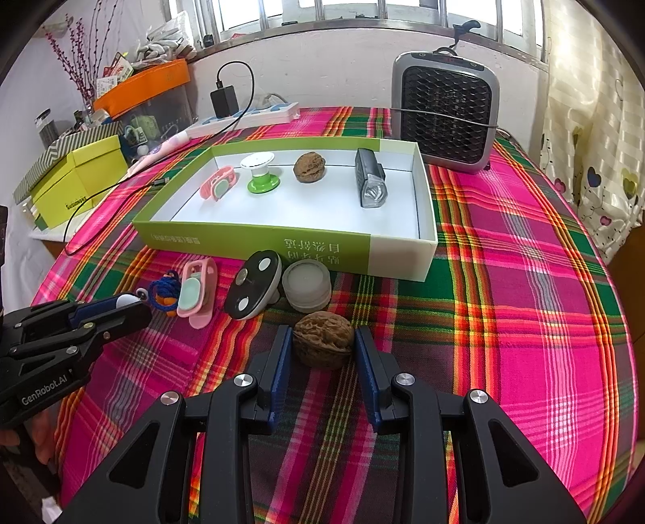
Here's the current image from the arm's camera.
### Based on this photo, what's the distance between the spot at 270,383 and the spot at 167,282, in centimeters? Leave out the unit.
11.6

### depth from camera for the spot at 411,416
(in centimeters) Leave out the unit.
6.0

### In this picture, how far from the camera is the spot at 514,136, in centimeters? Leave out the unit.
41.1

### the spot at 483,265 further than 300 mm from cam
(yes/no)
no

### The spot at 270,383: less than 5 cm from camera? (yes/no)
no

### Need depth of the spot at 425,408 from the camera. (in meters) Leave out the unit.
0.062

